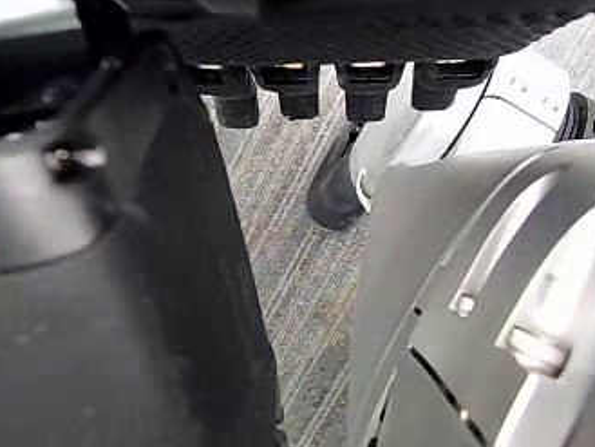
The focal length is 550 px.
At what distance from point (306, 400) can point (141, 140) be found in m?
0.63

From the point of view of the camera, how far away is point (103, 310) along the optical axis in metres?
0.05

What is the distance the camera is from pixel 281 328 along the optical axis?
63.6 centimetres

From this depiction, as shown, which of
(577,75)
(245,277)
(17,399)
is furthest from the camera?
(577,75)

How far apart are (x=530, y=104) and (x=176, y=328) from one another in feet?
0.89

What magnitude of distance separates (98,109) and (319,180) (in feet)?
1.80

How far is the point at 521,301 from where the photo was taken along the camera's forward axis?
4.05 inches

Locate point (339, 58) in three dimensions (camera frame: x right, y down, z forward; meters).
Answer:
(0.006, -0.025, 0.084)

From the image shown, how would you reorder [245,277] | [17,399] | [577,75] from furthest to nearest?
[577,75] > [245,277] > [17,399]

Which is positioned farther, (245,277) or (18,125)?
(245,277)

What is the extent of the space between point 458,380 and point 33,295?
0.298 feet

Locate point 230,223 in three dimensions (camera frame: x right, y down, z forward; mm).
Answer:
(-9, 0, 74)

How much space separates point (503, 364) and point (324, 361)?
1.810 feet

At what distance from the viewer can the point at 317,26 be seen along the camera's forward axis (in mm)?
65

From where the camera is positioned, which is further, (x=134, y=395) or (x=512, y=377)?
(x=512, y=377)

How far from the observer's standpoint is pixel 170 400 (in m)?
0.05

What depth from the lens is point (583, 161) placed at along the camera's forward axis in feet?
0.38

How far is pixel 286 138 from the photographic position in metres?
0.59

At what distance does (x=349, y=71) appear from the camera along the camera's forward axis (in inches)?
4.94

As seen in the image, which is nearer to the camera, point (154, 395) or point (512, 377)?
point (154, 395)

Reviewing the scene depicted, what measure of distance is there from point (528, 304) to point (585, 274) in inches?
0.49

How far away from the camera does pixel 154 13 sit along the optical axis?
6.2 cm

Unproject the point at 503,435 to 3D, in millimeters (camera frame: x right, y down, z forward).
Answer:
(35, 36, 91)
